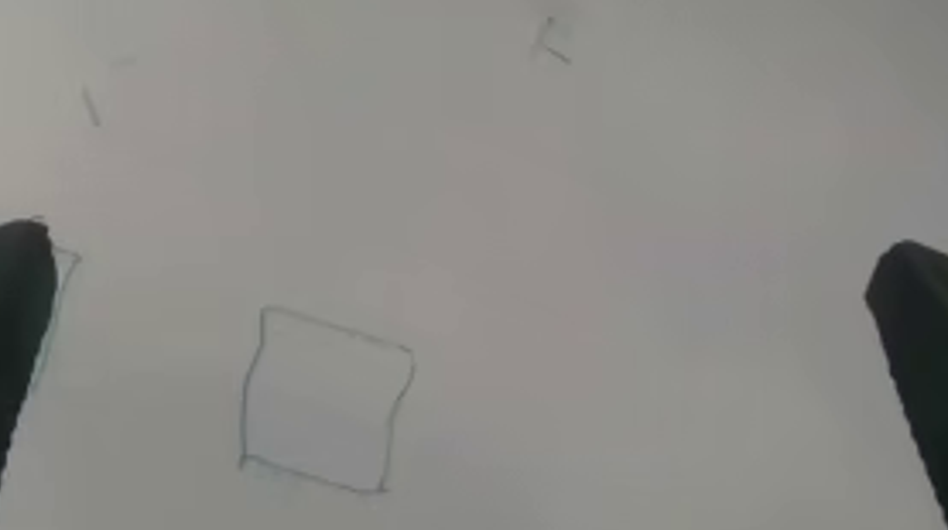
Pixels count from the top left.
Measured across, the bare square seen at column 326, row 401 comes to 4.8 centimeters.
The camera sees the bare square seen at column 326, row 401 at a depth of 34.8 centimeters.
